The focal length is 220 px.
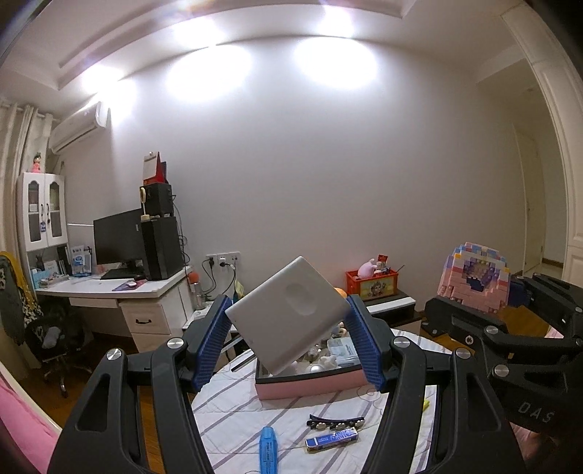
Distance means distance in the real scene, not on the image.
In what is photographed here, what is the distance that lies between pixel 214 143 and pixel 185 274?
916 mm

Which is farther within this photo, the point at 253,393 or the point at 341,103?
the point at 341,103

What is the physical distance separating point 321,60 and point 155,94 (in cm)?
137.6

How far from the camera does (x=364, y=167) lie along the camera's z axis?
4.879ft

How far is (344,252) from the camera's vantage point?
1.550 metres

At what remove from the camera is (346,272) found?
5.130 ft

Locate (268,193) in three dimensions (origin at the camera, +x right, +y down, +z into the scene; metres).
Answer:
(-0.114, -0.310, 1.473)

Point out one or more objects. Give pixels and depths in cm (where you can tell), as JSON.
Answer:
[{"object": "white desk", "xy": [109, 292], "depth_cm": 96.3}, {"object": "white box", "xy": [288, 314], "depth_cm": 9.7}, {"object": "black hair clip", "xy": [335, 422], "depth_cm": 26.1}, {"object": "pink tray", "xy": [310, 387], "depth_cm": 34.0}, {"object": "blue highlighter", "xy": [268, 452]}, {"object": "striped cloth", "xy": [233, 405], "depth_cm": 32.3}]

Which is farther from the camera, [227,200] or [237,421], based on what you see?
[227,200]

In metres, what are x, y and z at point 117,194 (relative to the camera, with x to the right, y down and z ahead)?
(-1.352, -0.366, 1.411)

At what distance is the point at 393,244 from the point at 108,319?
265.4 centimetres

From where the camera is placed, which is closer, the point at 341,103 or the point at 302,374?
the point at 302,374

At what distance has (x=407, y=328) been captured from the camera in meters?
1.203

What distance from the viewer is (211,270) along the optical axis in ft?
4.910

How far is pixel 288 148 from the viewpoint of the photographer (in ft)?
4.737

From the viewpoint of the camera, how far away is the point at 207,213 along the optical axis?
4.812ft

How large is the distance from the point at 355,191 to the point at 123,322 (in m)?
2.308

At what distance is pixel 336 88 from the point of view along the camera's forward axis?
1398 millimetres
